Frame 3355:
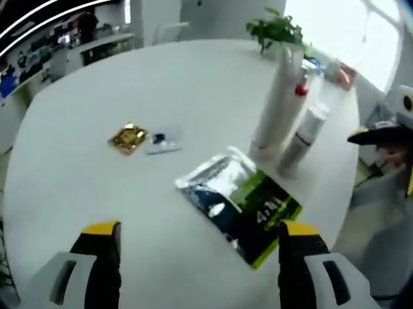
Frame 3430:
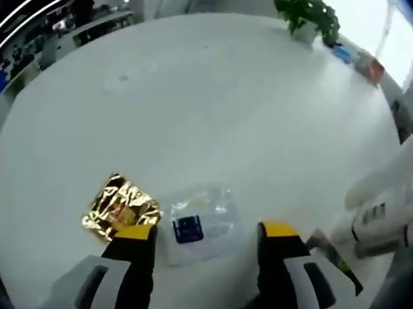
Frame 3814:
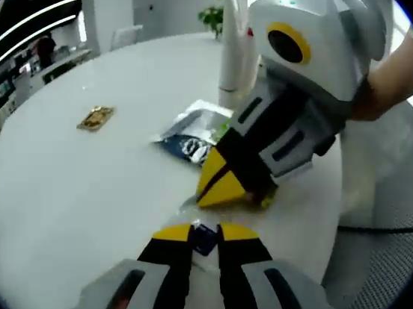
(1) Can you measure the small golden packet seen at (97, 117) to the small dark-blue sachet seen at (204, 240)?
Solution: The 3D distance between the small golden packet seen at (97, 117) and the small dark-blue sachet seen at (204, 240) comes to 0.259 meters.
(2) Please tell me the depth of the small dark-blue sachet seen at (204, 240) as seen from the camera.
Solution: The small dark-blue sachet seen at (204, 240) appears at a camera distance of 0.117 meters.
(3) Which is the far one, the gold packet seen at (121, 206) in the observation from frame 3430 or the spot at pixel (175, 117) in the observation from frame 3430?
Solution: Between the gold packet seen at (121, 206) in the observation from frame 3430 and the spot at pixel (175, 117) in the observation from frame 3430, the more distant from the lens is the spot at pixel (175, 117) in the observation from frame 3430.
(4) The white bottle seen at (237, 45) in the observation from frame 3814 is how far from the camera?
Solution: Judging by eye, the white bottle seen at (237, 45) in the observation from frame 3814 is 0.173 meters from the camera.
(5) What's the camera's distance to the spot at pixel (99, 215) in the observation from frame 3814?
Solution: The distance between the lens and the spot at pixel (99, 215) in the observation from frame 3814 is 0.123 meters.
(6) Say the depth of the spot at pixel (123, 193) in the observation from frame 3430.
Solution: The depth at the spot at pixel (123, 193) in the observation from frame 3430 is 0.132 meters.
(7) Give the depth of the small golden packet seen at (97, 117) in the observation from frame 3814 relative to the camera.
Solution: The camera is separated from the small golden packet seen at (97, 117) in the observation from frame 3814 by 0.227 meters.
